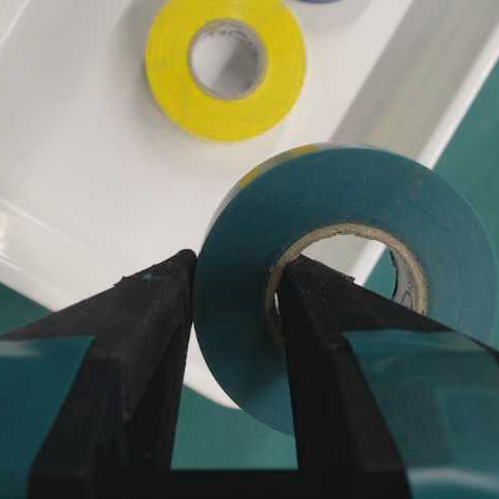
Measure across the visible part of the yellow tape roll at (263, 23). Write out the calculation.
Actual size ≈ 7.3 cm
Opposite edges: (147, 70), (305, 70)
Size in pixels = 305 − 147 = 158 px
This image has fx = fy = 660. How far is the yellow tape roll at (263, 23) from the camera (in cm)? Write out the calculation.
Depth = focal length × actual size ÷ size in pixels = 660 × 7.3 ÷ 158 = 30.5 cm
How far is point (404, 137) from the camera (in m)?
0.314
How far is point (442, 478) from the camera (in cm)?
7.1
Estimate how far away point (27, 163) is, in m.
0.314
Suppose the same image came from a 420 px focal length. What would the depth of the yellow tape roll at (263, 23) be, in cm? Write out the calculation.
Depth = focal length × actual size ÷ size in pixels = 420 × 7.3 ÷ 158 = 19.4 cm
